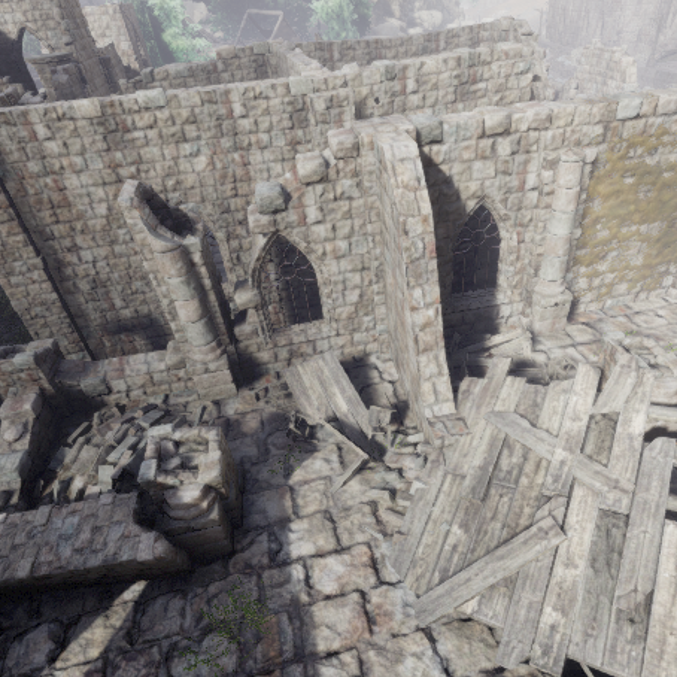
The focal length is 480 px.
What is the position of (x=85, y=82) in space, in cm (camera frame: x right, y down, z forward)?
(-1200, -1213, 2573)

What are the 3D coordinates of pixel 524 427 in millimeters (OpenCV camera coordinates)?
(3853, 1844, 9413)

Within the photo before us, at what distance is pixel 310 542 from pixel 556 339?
942cm

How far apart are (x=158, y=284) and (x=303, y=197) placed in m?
4.04

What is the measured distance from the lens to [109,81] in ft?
99.0

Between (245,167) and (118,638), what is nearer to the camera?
(118,638)

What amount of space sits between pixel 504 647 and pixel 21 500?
1077 centimetres

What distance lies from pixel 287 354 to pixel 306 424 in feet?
8.57

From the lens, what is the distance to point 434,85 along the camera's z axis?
48.4 feet

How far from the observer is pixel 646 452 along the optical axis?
8.00 meters

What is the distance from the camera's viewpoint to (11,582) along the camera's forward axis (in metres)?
8.78

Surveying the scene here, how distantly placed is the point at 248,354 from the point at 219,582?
253 inches

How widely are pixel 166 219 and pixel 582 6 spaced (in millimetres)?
89320

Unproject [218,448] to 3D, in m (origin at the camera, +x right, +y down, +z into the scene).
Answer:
(-2.35, 2.21, 9.58)

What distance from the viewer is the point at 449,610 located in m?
7.69

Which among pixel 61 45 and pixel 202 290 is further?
pixel 61 45

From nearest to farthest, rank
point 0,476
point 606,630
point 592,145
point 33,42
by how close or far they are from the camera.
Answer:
point 606,630, point 0,476, point 592,145, point 33,42

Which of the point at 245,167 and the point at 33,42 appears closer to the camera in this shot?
the point at 245,167

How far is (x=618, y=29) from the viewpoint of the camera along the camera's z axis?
7261 cm

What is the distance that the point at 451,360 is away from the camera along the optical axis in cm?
1339

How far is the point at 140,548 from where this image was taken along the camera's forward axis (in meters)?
8.31

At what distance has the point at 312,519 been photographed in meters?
9.90

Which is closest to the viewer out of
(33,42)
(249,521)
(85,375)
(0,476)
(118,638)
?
(118,638)
